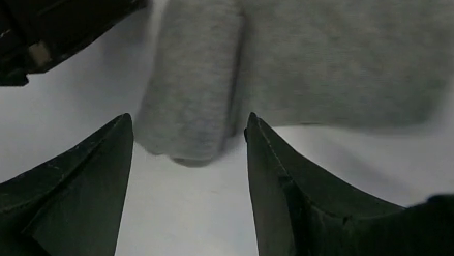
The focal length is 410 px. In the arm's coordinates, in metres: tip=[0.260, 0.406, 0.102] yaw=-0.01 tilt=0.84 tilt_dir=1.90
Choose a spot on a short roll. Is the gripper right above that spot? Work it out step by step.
Short roll: at (194, 74)
Going straight down, the gripper lands at: (241, 99)
Gap right in the picture ≈ -0.017 m
Gap up in the picture ≈ 0.015 m
Picture right, in the arm's axes = (cos(yaw), sin(yaw)) = (cos(-0.01), sin(-0.01)) = (1.000, -0.010)
Picture up, in the arm's axes = (-sin(yaw), cos(yaw)) = (0.010, 1.000)
Move = gap right × picture right + gap up × picture up = -0.017 × (1.000, -0.010) + 0.015 × (0.010, 1.000) = (-0.017, 0.015) m
Goal = tip + move = (0.260, 0.406) + (-0.017, 0.015) = (0.243, 0.421) m
Distance to move = √((-0.017)² + 0.015²) = 0.023 m
Lined up (within 0.02 m)? 0.023 ≥ 0.02, so no
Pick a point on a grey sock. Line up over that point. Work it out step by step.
Grey sock: at (340, 43)
Going straight down, the gripper lands at: (241, 99)
Gap right in the picture ≈ 0.049 m
Gap up in the picture ≈ 0.029 m
Picture right, in the arm's axes = (cos(yaw), sin(yaw)) = (cos(-0.01), sin(-0.01)) = (1.000, -0.010)
Picture up, in the arm's axes = (-sin(yaw), cos(yaw)) = (0.010, 1.000)
Move = gap right × picture right + gap up × picture up = 0.049 × (1.000, -0.010) + 0.029 × (0.010, 1.000) = (0.049, 0.029) m
Goal = tip + move = (0.260, 0.406) + (0.049, 0.029) = (0.309, 0.435) m
Distance to move = √(0.049² + 0.029²) = 0.057 m
Lined up already (within 0.02 m)? 0.057 ≥ 0.02, so no
